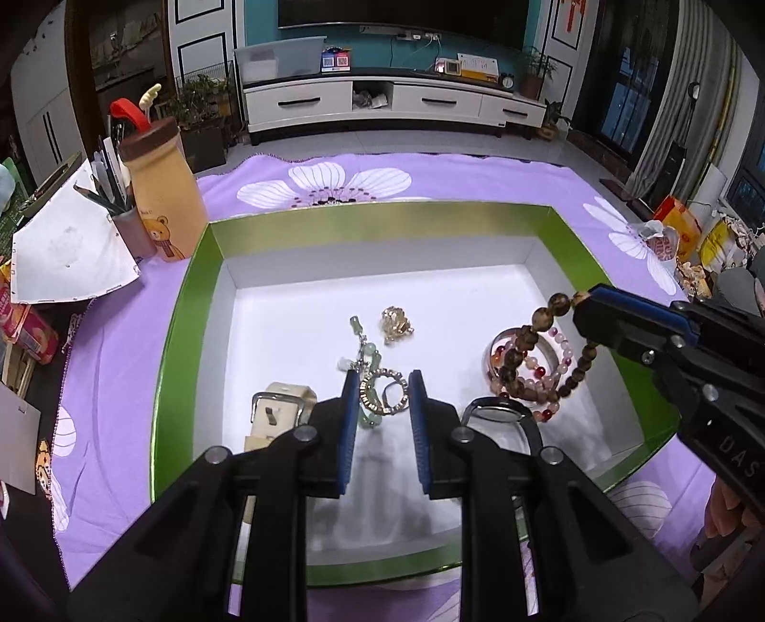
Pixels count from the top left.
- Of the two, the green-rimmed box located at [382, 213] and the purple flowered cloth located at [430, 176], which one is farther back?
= purple flowered cloth
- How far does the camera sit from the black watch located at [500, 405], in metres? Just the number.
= 0.151
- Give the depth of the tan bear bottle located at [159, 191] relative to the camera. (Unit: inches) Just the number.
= 7.7
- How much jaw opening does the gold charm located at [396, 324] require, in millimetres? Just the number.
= 20
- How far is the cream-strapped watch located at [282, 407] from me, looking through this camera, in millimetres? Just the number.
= 118
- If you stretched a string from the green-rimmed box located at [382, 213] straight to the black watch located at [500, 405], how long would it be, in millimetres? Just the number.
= 146
